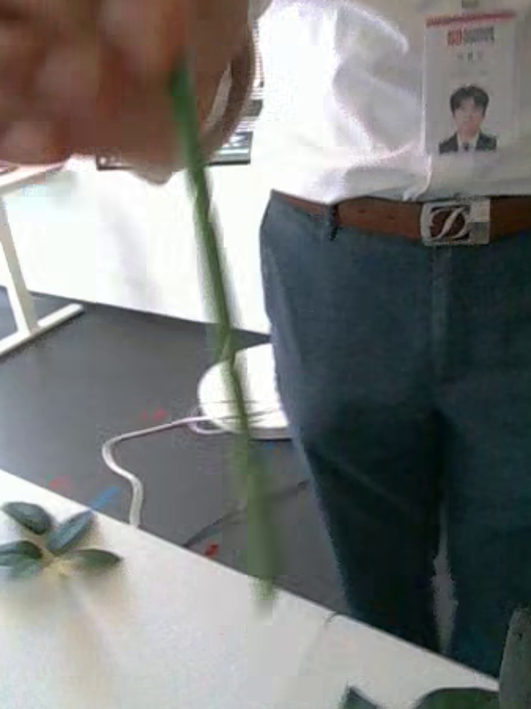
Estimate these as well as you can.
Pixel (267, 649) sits 0.4 m from the camera.
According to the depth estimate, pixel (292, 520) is 1.6 m from the camera.
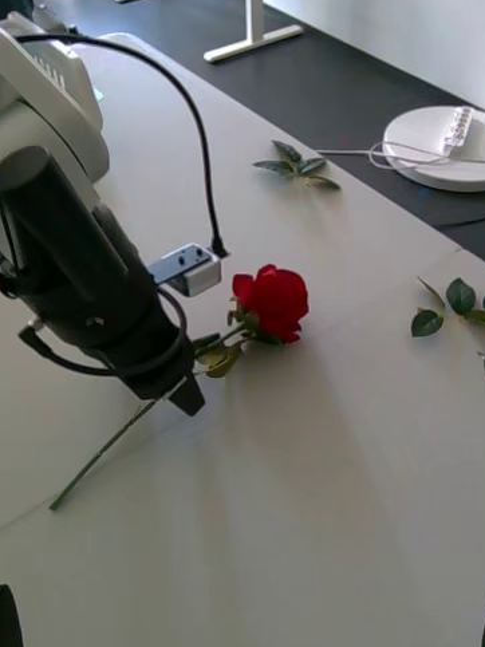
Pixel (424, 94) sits 2.4 m from the camera.
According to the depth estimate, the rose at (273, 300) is 0.5 m from the camera.
